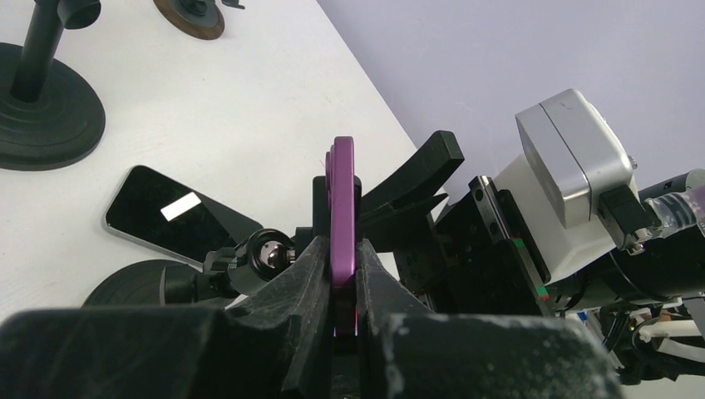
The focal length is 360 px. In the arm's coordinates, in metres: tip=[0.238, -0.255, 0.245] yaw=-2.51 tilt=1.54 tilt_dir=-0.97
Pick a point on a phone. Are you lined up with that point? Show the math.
Phone: pixel (160, 215)
Spot straight below the gripper: (153, 349)
Error right in the image ≈ -0.034 m
Error up in the image ≈ 0.111 m
Image right, in the arm's axes = (cos(yaw), sin(yaw)) = (cos(-2.51), sin(-2.51)) = (-0.807, -0.590)
Image up, in the arm's axes = (-sin(yaw), cos(yaw)) = (0.590, -0.807)
Move = error right * image right + error up * image up = -0.034 * (-0.807, -0.590) + 0.111 * (0.590, -0.807) = (0.093, -0.070) m
Target = tip + move = (0.238, -0.255) + (0.093, -0.070) = (0.331, -0.325) m
Length of the move = sqrt(0.093^2 + (-0.070)^2) = 0.116 m
Lined up (within 0.02 m)? 0.116 >= 0.02, so no
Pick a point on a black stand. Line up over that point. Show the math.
Black stand: pixel (52, 112)
Spot straight below the gripper: (153, 349)
Error right in the image ≈ -0.140 m
Error up in the image ≈ 0.157 m
Image right, in the arm's axes = (cos(yaw), sin(yaw)) = (cos(-2.51), sin(-2.51)) = (-0.807, -0.590)
Image up, in the arm's axes = (-sin(yaw), cos(yaw)) = (0.590, -0.807)
Move = error right * image right + error up * image up = -0.140 * (-0.807, -0.590) + 0.157 * (0.590, -0.807) = (0.206, -0.044) m
Target = tip + move = (0.238, -0.255) + (0.206, -0.044) = (0.444, -0.299) m
Length of the move = sqrt(0.206^2 + (-0.044)^2) = 0.211 m
Lined up to begin with (within 0.02 m)? 0.211 >= 0.02, so no
